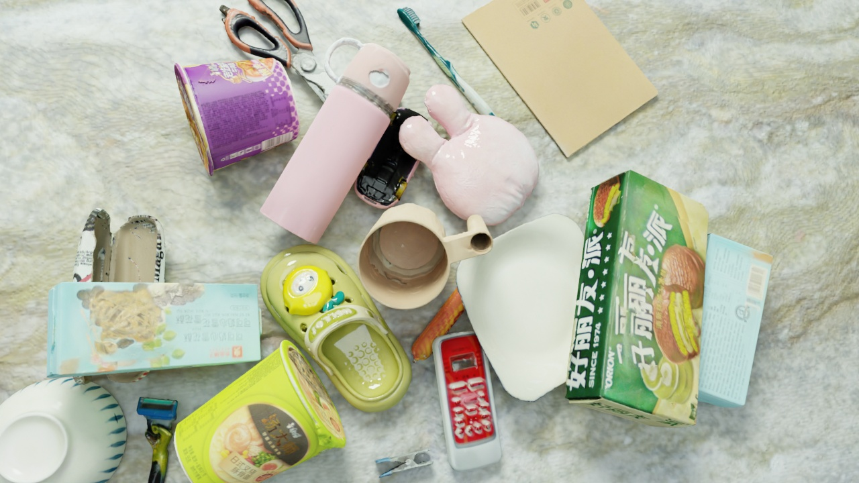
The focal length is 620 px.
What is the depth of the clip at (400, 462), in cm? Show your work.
Edges: (377, 469), (430, 456)
True span across the line of sight ≈ 5.4 cm
Apparent span = √((430 − 377)² + (469 − 456)²) = 55 px
Depth = focal length × true span ÷ apparent span = 620 × 5.4 ÷ 55 = 60.9 cm
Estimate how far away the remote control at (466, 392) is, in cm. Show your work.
Edges: (457, 332), (477, 468)
True span across the line of sight ≈ 13.8 cm
Apparent span = √((477 − 457)² + (468 − 332)²) = 137 px
Depth = focal length × true span ÷ apparent span = 620 × 13.8 ÷ 137 = 62.5 cm
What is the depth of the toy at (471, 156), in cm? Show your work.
Edges: (405, 120), (520, 208)
True span across the line of sight ≈ 15.4 cm
Apparent span = √((520 − 405)² + (208 − 120)²) = 145 px
Depth = focal length × true span ÷ apparent span = 620 × 15.4 ÷ 145 = 65.8 cm
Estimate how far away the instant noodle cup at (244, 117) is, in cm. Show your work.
Edges: (177, 63), (209, 174)
True span across the line of sight ≈ 11.6 cm
Apparent span = √((209 − 177)² + (174 − 63)²) = 116 px
Depth = focal length × true span ÷ apparent span = 620 × 11.6 ÷ 116 = 62.0 cm
